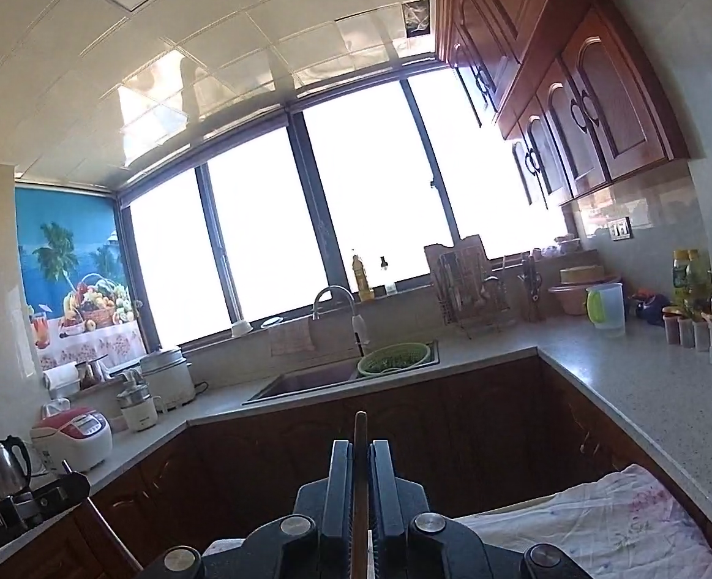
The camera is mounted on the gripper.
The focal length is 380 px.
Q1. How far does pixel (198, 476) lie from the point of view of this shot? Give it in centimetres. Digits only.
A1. 137.2

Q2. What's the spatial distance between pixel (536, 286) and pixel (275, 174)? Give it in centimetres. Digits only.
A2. 153.0

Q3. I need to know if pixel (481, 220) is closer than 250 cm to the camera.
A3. yes

